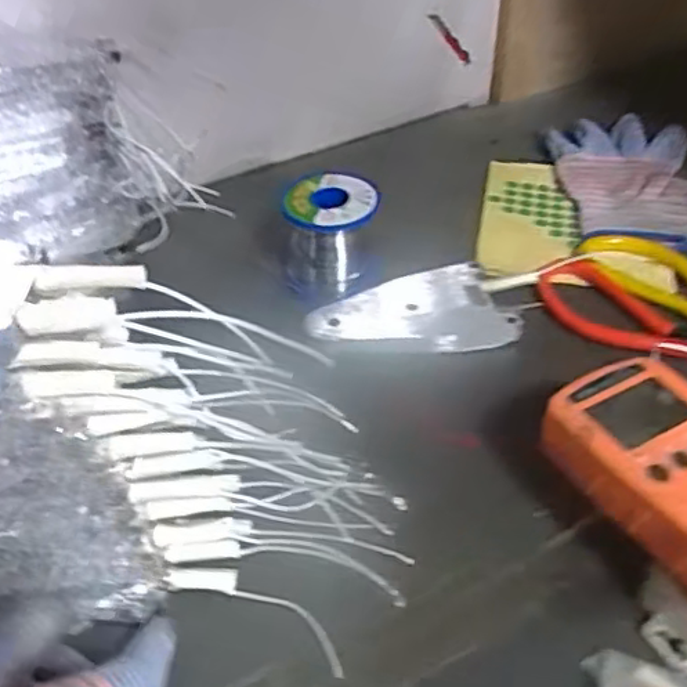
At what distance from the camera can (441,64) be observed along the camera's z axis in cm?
70.1

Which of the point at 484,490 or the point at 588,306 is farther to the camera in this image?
the point at 588,306

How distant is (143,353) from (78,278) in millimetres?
45

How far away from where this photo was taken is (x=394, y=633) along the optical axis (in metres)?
0.346

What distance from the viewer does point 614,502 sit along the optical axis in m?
0.342

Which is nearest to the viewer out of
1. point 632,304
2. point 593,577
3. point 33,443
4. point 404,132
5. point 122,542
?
point 33,443

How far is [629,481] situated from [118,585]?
224mm

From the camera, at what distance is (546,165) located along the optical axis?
63.4 centimetres

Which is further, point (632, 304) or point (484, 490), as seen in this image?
point (632, 304)

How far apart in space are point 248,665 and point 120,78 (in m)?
0.415

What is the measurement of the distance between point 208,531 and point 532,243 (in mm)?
334

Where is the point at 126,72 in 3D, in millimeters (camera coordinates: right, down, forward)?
(-156, -195, 554)

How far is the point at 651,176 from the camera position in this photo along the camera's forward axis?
23.85 inches

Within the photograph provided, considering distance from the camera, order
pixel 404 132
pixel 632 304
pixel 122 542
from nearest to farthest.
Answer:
pixel 122 542 → pixel 632 304 → pixel 404 132

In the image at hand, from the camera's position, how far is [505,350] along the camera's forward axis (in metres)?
0.485

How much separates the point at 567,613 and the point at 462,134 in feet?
1.516

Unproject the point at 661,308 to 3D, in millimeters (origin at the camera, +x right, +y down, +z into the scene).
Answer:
(204, -22, 505)

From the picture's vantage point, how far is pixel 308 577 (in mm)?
360

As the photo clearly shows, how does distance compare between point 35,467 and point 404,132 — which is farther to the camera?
point 404,132

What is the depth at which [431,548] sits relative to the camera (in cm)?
37.7

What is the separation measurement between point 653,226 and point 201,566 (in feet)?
1.297

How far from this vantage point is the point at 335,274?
512mm

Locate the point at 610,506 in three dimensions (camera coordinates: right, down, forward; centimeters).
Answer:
(11.7, 7.2, 34.5)
